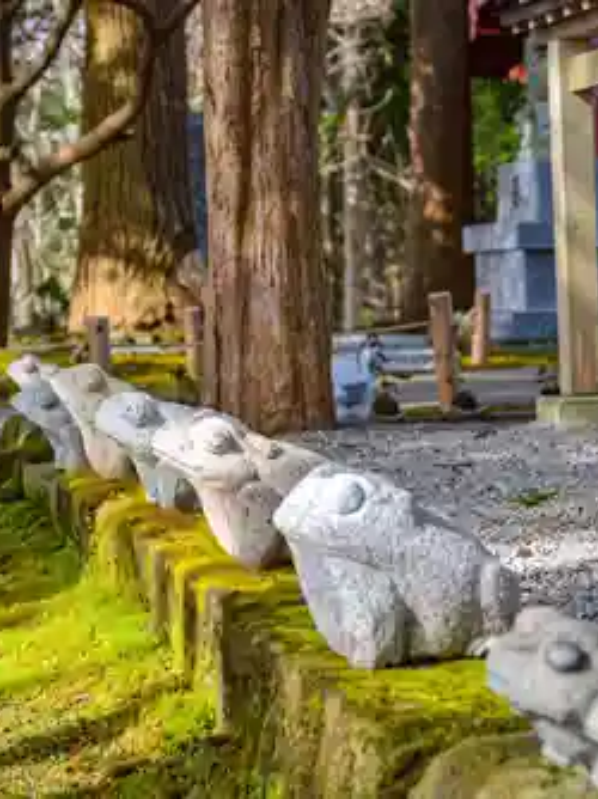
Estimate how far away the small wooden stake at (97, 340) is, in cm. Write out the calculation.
Edges: (105, 316), (107, 371)
Actual span ≈ 39.1 cm
Span in the image = √((107 - 105)² + (371 - 316)²) = 55 px
Focal length ≈ 1800 px
Distance from the camera = focal length · actual span / span in the image = 1800 · 39.1 / 55 = 1279.6 cm
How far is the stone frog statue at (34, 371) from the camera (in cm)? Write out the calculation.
Edges: (10, 379), (55, 363)
Actual span ≈ 24.8 cm
Span in the image = √((55 - 10)² + (379 - 363)²) = 48 px
Distance from the camera = focal length · actual span / span in the image = 1800 · 24.8 / 48 = 930.0 cm
